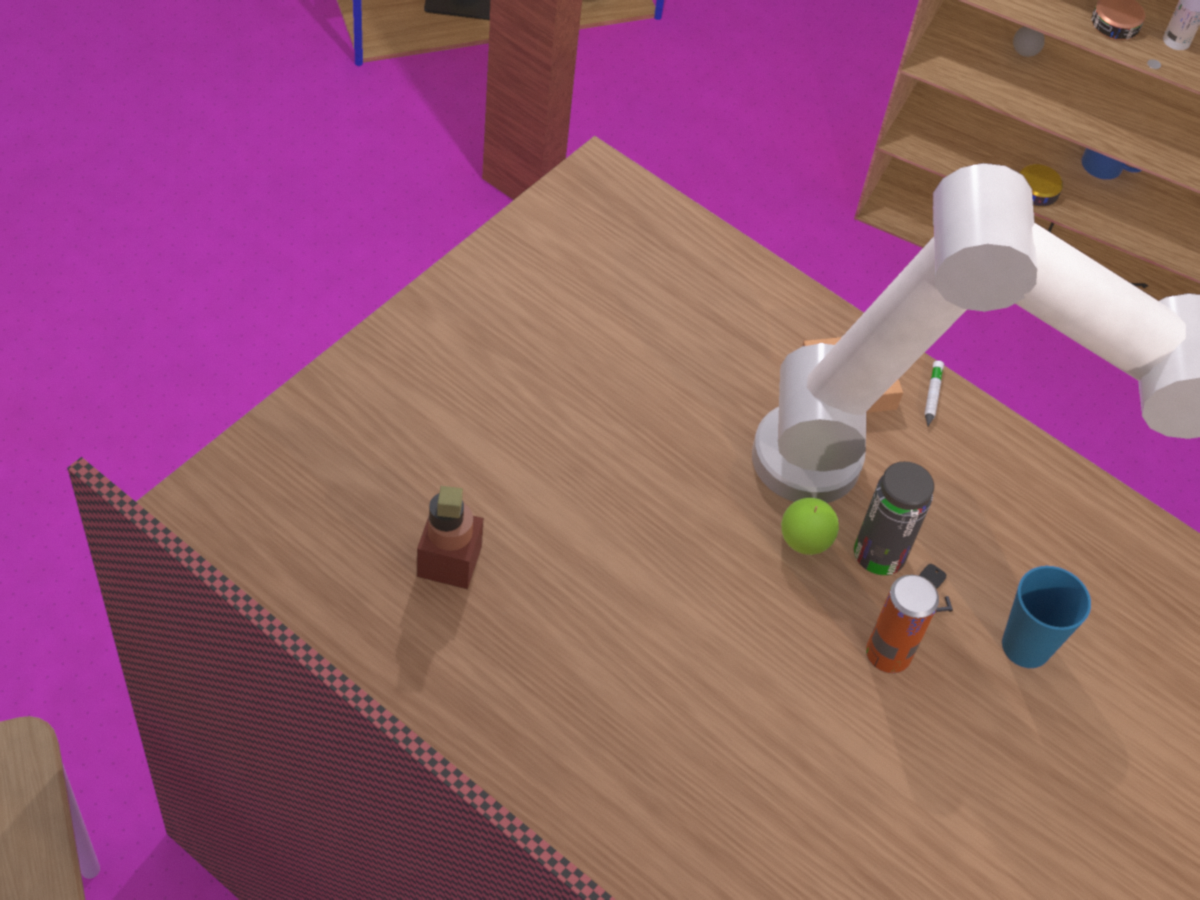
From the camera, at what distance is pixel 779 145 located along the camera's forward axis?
144.94 inches

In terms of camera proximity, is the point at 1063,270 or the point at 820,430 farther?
the point at 820,430

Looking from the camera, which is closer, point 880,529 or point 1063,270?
point 1063,270

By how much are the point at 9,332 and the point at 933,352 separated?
1.71 meters

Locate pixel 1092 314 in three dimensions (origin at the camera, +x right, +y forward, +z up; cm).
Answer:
(49.8, 180.0, 13.7)

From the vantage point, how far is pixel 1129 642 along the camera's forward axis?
6.740 feet

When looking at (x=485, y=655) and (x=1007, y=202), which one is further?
(x=485, y=655)

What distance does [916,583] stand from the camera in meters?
1.92

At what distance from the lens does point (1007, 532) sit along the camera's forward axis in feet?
6.98

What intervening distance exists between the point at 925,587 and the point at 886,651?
0.317 ft

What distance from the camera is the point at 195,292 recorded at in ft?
10.89

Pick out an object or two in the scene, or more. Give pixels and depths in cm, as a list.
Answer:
- can (902, 623): 191.2 cm
- jar (894, 518): 197.6 cm

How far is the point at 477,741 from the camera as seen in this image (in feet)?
6.26

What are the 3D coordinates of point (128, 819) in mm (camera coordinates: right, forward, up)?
(-718, 2714, -563)

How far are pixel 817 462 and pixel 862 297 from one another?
1446mm

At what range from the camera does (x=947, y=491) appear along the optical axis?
7.073 ft

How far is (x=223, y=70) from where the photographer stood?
366.5 cm

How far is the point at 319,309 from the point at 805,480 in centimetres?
147.1
